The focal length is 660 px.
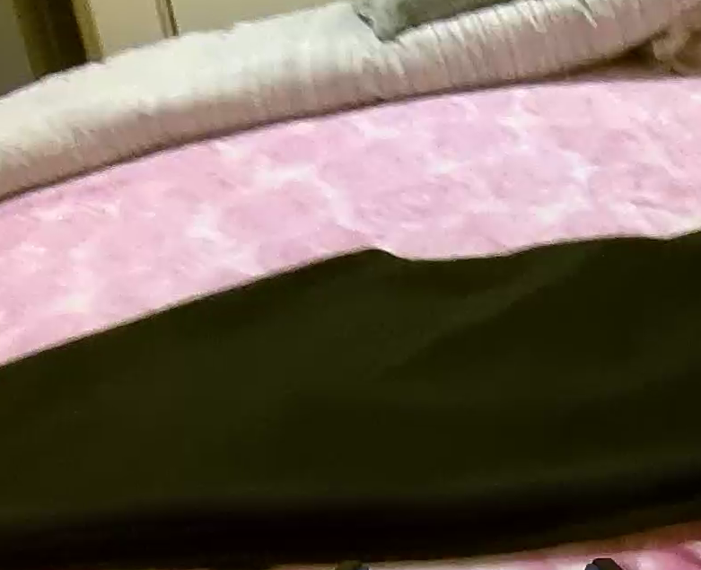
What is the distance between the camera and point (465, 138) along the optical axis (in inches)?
28.18

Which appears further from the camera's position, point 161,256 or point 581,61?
point 581,61

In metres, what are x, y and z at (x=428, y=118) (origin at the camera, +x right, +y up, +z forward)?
(0.089, 0.205, 0.792)

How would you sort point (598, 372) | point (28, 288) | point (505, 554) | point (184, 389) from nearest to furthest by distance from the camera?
point (505, 554), point (598, 372), point (184, 389), point (28, 288)

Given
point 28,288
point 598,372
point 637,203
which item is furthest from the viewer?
point 28,288

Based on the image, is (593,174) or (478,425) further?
(593,174)

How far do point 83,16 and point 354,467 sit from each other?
7.287ft

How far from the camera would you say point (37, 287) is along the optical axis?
0.622 m

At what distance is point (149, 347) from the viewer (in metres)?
0.411

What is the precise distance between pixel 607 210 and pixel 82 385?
41.7 cm

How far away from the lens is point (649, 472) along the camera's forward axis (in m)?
0.236

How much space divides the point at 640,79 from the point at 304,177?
48.5 centimetres

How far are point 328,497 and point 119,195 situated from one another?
24.83 inches

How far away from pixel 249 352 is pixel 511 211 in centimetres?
26.9

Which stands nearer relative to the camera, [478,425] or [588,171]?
[478,425]

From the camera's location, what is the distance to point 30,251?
0.721 meters

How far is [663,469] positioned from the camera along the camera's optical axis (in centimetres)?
23.5

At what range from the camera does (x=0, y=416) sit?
39.2cm

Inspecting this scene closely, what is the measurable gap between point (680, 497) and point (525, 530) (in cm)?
6.6

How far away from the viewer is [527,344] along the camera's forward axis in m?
0.325

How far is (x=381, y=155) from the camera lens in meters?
0.712

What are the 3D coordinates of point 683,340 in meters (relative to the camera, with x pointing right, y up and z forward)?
(0.163, -0.024, 0.295)

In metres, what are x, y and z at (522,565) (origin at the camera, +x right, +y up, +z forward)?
(0.066, -0.110, 0.236)
